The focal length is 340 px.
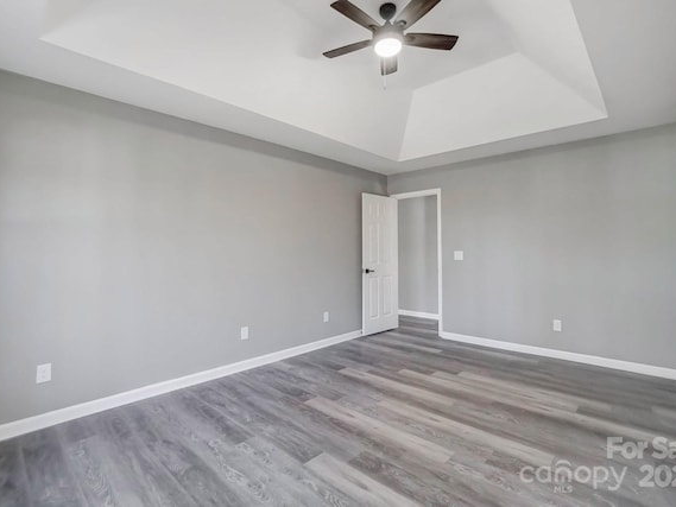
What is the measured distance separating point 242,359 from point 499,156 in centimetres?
393

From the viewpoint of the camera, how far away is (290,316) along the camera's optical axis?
13.4ft

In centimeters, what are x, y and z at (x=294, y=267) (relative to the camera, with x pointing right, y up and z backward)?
(-53, -17, -413)

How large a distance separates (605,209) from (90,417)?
508cm

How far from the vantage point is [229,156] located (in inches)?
140

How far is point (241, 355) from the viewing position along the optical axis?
11.9 feet

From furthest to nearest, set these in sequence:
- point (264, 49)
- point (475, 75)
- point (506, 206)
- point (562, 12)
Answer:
point (506, 206), point (475, 75), point (264, 49), point (562, 12)

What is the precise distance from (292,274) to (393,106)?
7.44 ft

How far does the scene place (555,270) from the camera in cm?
382

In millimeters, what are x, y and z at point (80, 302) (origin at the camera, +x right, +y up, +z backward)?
(-1974, -373, -2674)

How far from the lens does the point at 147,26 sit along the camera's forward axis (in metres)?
2.23

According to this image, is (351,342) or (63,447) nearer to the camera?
(63,447)

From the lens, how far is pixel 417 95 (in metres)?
3.78

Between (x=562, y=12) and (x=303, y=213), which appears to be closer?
(x=562, y=12)

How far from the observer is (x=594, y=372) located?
3357 millimetres

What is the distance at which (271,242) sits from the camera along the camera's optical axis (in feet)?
12.8

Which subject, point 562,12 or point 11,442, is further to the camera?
point 11,442

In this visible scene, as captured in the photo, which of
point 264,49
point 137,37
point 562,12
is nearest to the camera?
point 562,12

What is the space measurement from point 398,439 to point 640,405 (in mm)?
2062

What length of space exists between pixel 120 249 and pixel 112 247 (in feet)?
0.20

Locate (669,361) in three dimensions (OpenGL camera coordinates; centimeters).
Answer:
(319, -104, -315)

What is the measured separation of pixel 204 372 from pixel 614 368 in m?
4.16

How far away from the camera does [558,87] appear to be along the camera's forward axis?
3.02 m
